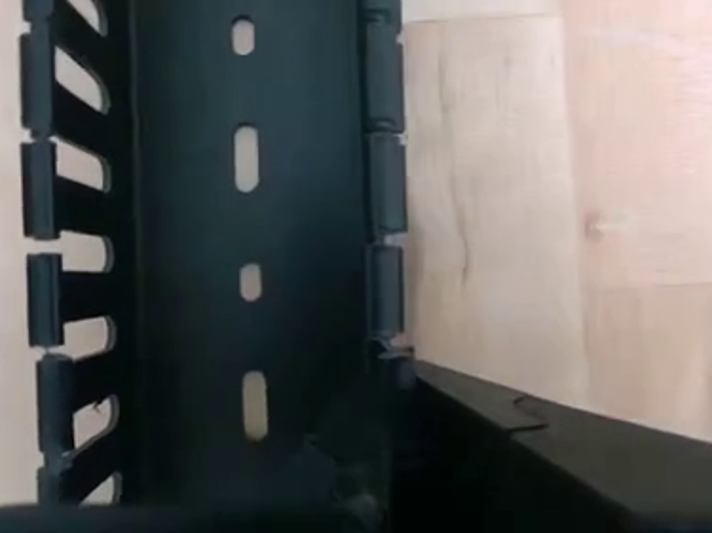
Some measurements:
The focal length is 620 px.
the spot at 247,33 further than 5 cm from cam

Yes

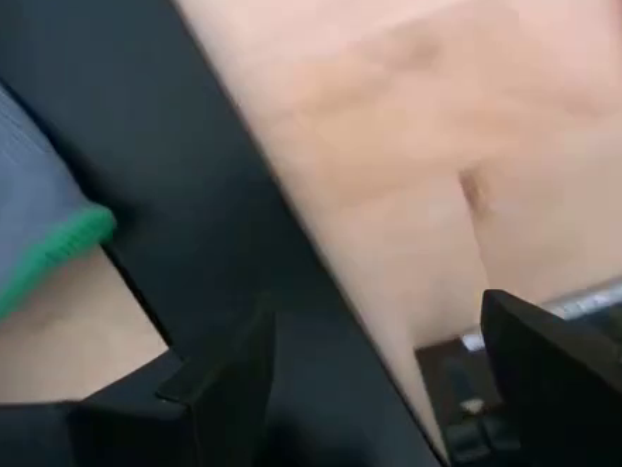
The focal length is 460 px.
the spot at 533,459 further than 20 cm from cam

No

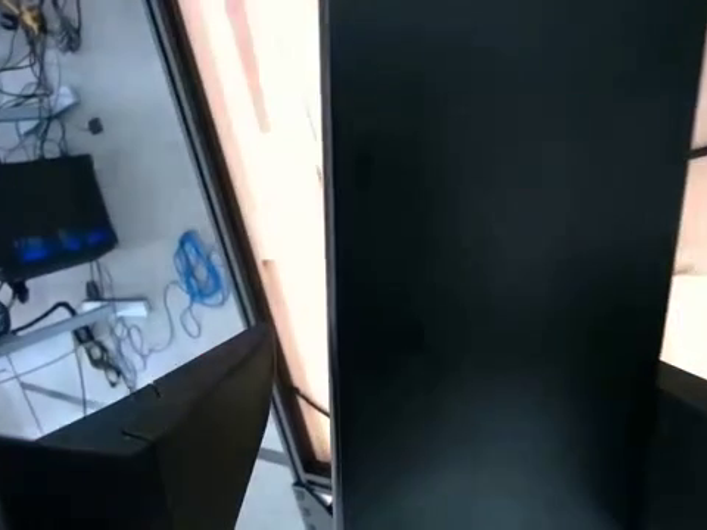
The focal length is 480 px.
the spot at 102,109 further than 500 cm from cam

No

